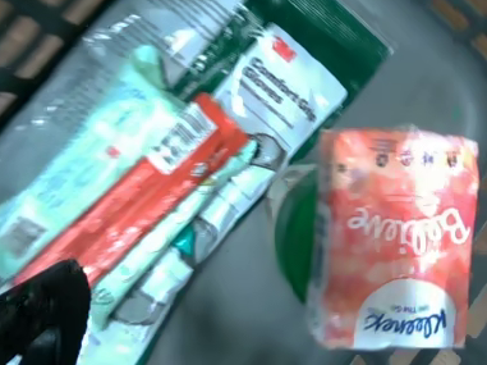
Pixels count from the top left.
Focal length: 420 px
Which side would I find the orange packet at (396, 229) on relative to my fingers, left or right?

right

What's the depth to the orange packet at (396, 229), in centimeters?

13.8

